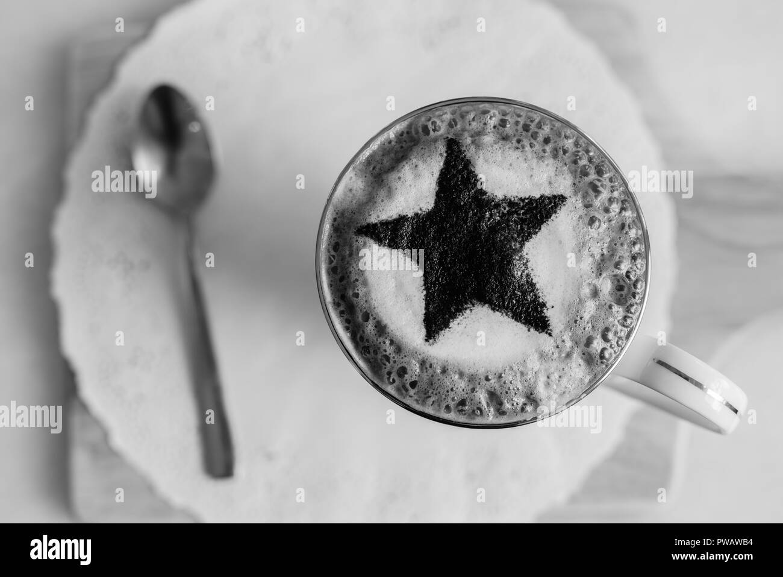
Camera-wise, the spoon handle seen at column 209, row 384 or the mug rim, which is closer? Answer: mug rim
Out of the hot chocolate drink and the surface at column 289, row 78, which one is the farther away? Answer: surface at column 289, row 78
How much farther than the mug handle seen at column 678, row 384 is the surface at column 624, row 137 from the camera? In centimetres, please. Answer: 5.4
